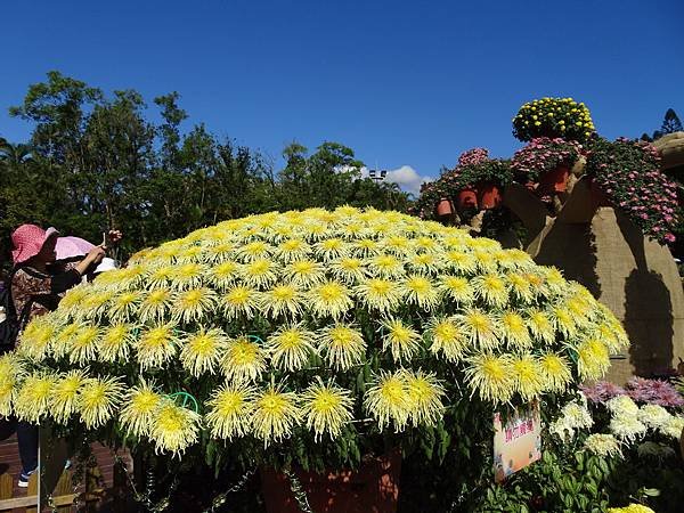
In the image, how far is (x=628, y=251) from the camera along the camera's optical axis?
516 centimetres

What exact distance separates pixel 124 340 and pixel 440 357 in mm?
1043

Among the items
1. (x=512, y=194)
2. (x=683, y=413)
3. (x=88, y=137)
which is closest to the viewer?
(x=683, y=413)

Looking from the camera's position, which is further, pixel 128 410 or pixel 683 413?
pixel 683 413

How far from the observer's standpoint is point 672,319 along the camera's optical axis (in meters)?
5.09

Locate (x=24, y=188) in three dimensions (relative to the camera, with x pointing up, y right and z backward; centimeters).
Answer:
(268, -1253, -2067)

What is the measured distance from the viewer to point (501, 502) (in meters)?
2.72

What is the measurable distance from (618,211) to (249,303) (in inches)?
154

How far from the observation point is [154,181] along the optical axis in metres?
19.3

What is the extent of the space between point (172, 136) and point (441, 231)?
26.5 m

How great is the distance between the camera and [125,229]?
20.2 m

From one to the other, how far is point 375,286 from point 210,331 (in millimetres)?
565

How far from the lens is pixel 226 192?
16.1 m

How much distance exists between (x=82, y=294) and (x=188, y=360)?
0.85 metres

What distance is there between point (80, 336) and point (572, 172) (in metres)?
4.56

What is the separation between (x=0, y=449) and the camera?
4.61 meters

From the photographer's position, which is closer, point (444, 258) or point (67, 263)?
point (444, 258)

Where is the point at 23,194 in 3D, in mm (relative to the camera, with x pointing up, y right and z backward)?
(2368, -12143, -19969)

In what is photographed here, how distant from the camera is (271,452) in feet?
5.38

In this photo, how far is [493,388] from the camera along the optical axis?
160 centimetres

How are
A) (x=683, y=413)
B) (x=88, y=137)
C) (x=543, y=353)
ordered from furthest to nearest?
1. (x=88, y=137)
2. (x=683, y=413)
3. (x=543, y=353)

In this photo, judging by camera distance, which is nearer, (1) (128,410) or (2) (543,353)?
(1) (128,410)

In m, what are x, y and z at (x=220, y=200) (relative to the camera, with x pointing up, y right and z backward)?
(1.73, -3.73, -16.09)
